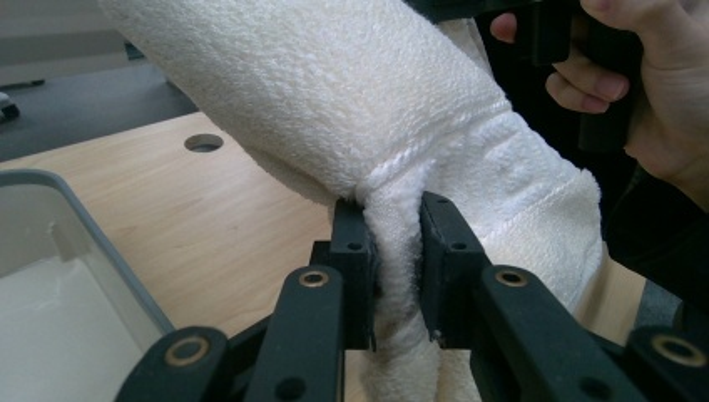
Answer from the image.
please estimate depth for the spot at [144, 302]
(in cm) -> 19.8 centimetres
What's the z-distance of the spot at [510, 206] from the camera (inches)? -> 5.0 inches
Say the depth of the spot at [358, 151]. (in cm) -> 9.3 centimetres
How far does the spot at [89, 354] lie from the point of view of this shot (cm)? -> 25.4 centimetres
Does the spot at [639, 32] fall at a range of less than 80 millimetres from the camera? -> no
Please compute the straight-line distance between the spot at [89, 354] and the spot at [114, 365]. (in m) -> 0.022 metres
